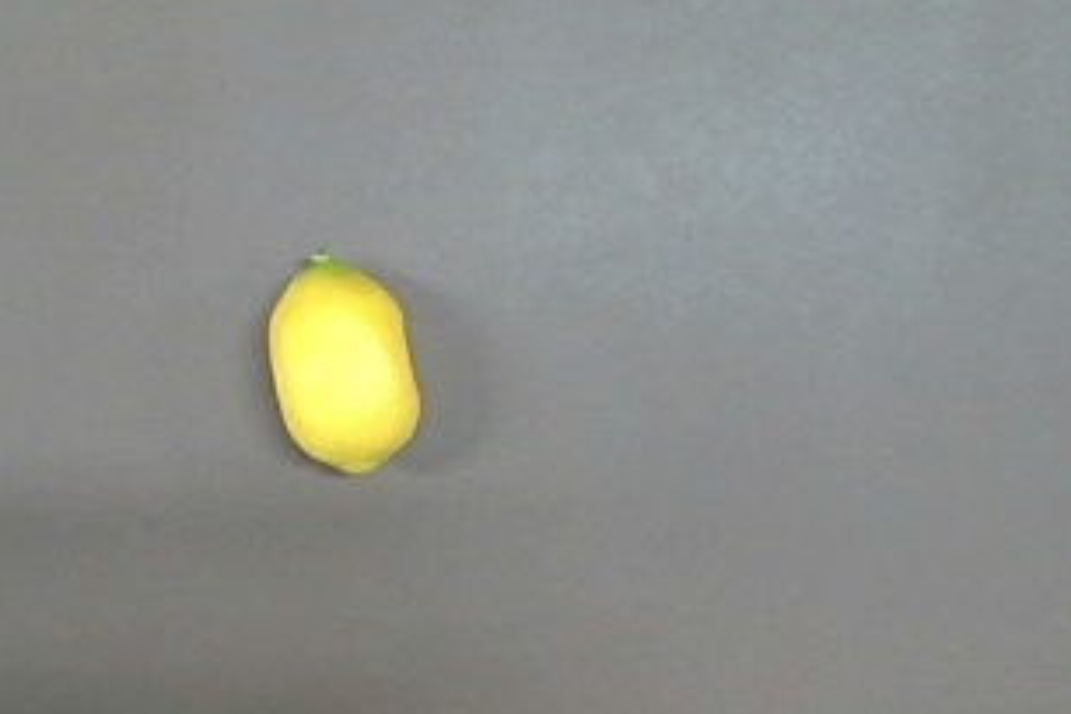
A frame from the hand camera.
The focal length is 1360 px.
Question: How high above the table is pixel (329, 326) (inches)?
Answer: Its height is 2.4 in.

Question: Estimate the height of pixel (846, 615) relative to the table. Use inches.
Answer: Its height is 0.0 in.

